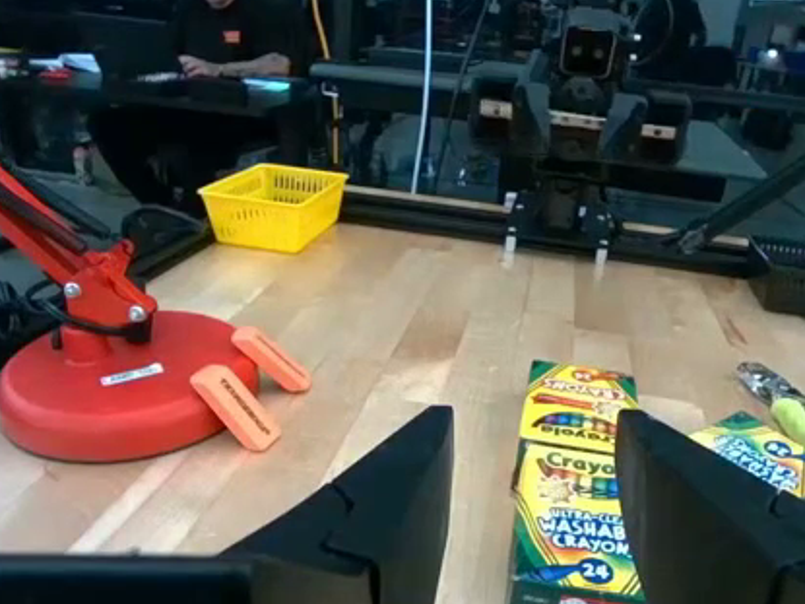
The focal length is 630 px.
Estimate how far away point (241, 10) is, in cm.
248.1
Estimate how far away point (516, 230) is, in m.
0.75
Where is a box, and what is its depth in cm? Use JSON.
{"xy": [798, 470], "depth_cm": 36.3}
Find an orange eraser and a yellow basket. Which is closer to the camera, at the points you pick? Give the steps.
Orange eraser: pixel (220, 387), depth ≈ 36.5 cm
Yellow basket: pixel (270, 204), depth ≈ 63.4 cm
Depths: 36.5 < 63.4
Answer: orange eraser
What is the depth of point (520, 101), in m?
0.53
